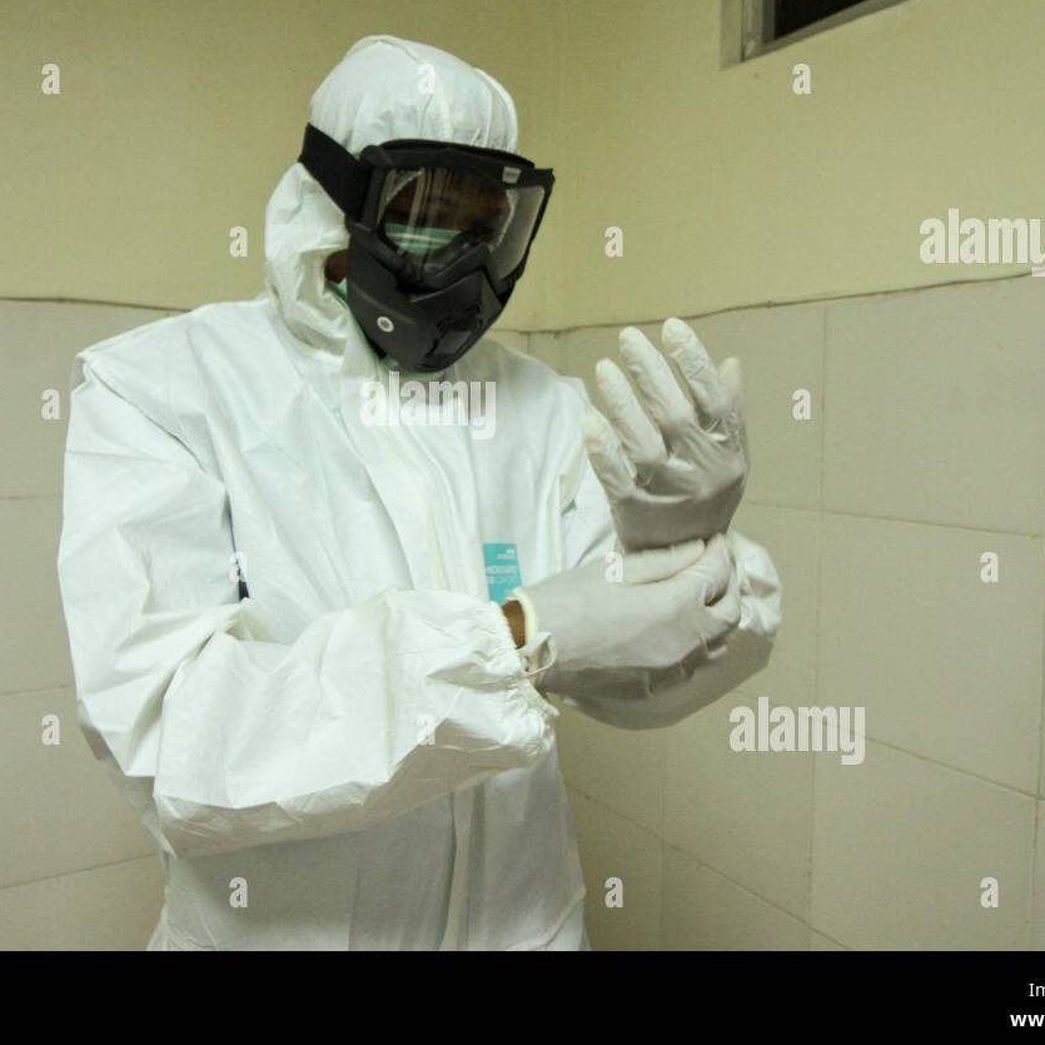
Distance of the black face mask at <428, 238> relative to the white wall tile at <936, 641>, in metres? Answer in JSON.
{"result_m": 0.679}
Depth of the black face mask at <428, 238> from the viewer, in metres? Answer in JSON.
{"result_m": 1.097}
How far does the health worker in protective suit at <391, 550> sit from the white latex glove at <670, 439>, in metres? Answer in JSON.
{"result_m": 0.277}
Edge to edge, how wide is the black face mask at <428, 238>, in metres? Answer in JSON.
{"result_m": 0.188}
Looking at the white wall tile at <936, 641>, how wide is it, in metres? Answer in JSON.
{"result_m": 0.281}
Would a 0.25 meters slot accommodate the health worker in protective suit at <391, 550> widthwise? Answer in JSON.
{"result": false}
